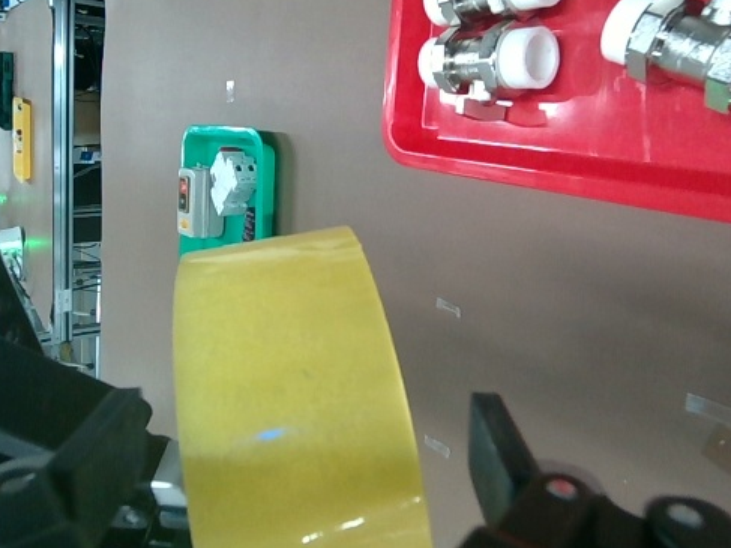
Q: lateral offset of the yellow tape seen at (297, 448) from the end effector's fingertips. I need it in centimetres.
A: 0.2 cm left
Q: How far ahead of the fingertips is the plain red tray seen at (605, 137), measured along the gripper's pointing direction? I need it in centimetres.
A: 21.9 cm
Q: In the camera's picture, would you move the gripper up or down to point at the plain red tray?
A: up
Q: Could you estimate how far the yellow tape seen at (297, 448) is from the camera? I need it in centimetres.
A: 13.5 cm
Q: Which side of the fingers is the plain red tray on, and how far over? I need it in centimetres.
A: 17.8 cm right
